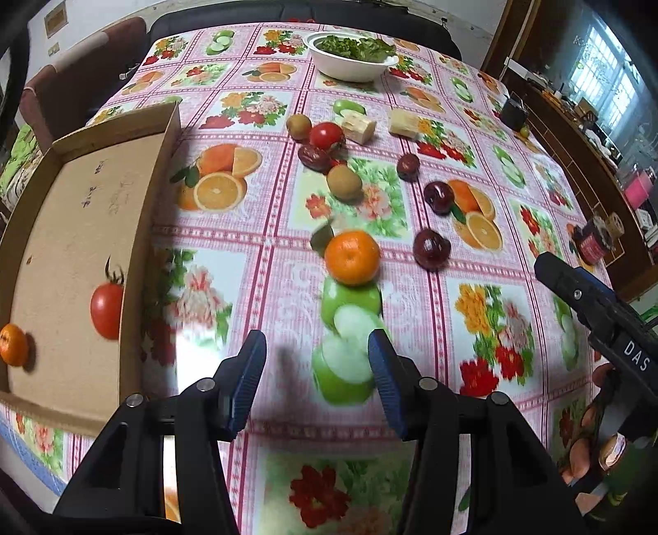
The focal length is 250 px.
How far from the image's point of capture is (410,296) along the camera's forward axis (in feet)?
0.543

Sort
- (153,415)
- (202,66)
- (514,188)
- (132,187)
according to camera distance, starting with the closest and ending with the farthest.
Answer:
(153,415)
(132,187)
(514,188)
(202,66)

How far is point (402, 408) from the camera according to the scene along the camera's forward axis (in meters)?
0.068

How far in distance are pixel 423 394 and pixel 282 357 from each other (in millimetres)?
88

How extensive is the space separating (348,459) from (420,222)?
18.2cm

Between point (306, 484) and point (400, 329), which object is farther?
point (400, 329)

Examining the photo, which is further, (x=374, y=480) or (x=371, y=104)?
(x=371, y=104)

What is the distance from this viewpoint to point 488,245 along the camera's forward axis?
0.197 m

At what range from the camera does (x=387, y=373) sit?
0.283 ft

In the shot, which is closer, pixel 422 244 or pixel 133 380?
pixel 133 380

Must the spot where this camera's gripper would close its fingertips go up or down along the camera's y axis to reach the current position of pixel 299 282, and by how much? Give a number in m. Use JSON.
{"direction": "up", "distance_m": 0.027}

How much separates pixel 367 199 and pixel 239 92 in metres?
0.236

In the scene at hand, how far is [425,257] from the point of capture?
16.5 cm

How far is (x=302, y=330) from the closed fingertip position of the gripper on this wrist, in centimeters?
2.0

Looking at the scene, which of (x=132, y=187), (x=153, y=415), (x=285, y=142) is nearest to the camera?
(x=153, y=415)

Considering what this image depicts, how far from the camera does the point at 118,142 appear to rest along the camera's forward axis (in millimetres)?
204

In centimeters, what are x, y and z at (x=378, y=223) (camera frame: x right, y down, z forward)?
(4.8, -3.6, 19.1)

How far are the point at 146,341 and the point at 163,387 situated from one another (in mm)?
32

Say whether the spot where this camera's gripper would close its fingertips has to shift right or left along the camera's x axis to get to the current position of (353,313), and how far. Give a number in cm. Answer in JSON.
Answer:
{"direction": "right", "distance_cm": 2.4}

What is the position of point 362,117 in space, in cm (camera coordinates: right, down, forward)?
(4.5, -15.0, 21.5)

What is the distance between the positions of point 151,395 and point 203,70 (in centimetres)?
45.6

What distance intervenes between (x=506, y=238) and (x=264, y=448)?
275mm

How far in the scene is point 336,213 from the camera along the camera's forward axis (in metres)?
0.190

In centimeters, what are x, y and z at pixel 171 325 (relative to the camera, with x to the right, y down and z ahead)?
(-9.2, 3.5, 13.9)

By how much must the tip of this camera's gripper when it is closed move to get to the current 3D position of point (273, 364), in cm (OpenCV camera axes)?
(-2.5, 1.9, 0.7)

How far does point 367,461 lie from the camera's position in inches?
4.47

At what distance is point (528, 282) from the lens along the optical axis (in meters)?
0.183
